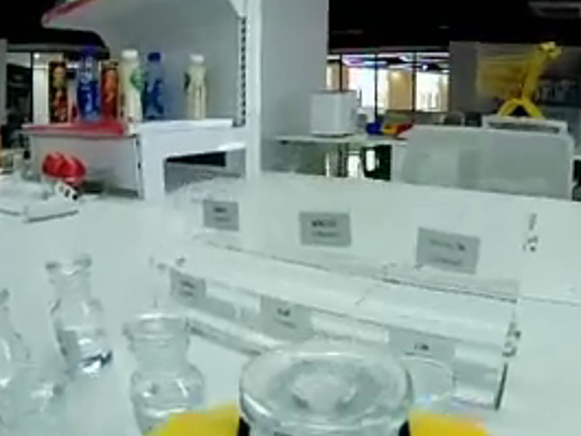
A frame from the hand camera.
I need to know which is nearer the camera, the reagent rack at (365, 294) or the spot at pixel (283, 95).
[A] the spot at pixel (283, 95) [B] the reagent rack at (365, 294)
[B] the reagent rack at (365, 294)
Please give distance of the reagent rack at (365, 294) from the spot at pixel (319, 421). A rough figure will do.
0.3 m
What distance is the spot at pixel (555, 307) from the camera at? A rough figure will do.
0.4 m
Tell which is farther away: the spot at pixel (319, 421) or the spot at pixel (329, 141).
[A] the spot at pixel (329, 141) [B] the spot at pixel (319, 421)
[A] the spot at pixel (329, 141)
Of the two, the spot at pixel (323, 161) and the spot at pixel (25, 165), which is closest to the camera?
[A] the spot at pixel (25, 165) [B] the spot at pixel (323, 161)
[A] the spot at pixel (25, 165)
Based on this photo, what's the distance between the spot at pixel (323, 161) and the spot at pixel (283, 95)?
[A] 0.3 m [B] 1.2 m [C] 0.6 m [D] 2.4 m
[C] 0.6 m
At what distance from the camera does the spot at pixel (38, 145) appear?
[A] 1.3 m [B] 4.7 m [C] 2.0 m [D] 3.1 m
[A] 1.3 m
Using depth, how far is the spot at pixel (38, 145) from the spot at pixel (555, 307)?
[A] 2.4 m [B] 1.4 m
[B] 1.4 m
